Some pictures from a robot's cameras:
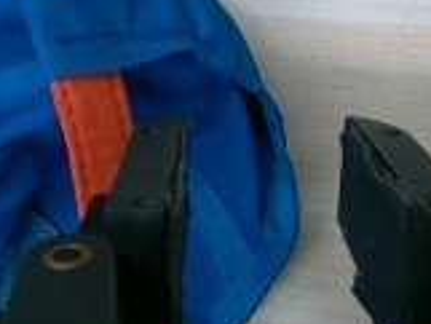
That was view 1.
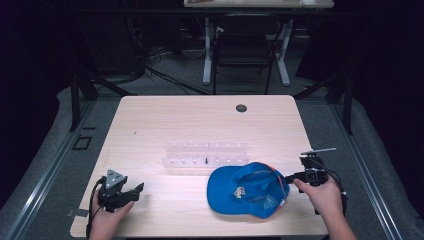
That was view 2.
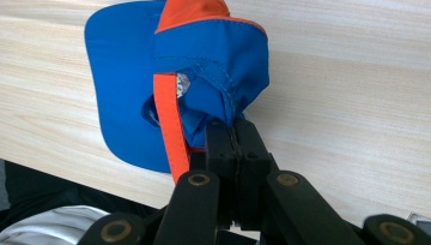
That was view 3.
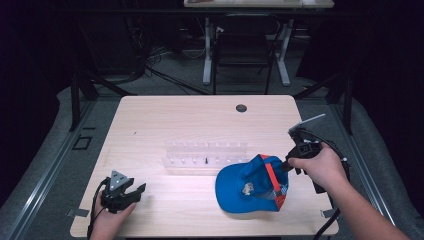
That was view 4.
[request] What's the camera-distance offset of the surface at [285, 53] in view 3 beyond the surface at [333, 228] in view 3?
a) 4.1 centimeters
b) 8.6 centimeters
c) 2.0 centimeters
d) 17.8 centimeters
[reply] d)
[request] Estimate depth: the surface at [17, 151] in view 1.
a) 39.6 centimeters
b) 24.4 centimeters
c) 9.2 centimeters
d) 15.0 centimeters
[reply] d)
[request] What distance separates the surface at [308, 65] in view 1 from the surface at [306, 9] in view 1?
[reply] 1.5 centimeters
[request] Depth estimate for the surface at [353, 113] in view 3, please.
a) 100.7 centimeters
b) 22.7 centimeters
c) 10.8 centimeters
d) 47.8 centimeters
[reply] b)
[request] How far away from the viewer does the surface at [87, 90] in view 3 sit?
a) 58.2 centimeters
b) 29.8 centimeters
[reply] b)
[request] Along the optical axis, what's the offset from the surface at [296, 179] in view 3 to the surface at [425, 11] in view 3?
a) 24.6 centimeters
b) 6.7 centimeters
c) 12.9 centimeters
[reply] c)
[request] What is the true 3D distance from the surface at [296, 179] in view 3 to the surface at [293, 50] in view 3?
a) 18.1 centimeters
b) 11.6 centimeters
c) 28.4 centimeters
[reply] a)
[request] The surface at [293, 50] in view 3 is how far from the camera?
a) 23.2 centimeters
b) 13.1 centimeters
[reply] a)
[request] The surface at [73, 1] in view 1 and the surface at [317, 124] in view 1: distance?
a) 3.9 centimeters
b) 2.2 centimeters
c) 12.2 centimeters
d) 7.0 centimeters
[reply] d)
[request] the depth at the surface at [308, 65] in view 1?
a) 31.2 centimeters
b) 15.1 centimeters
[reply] b)
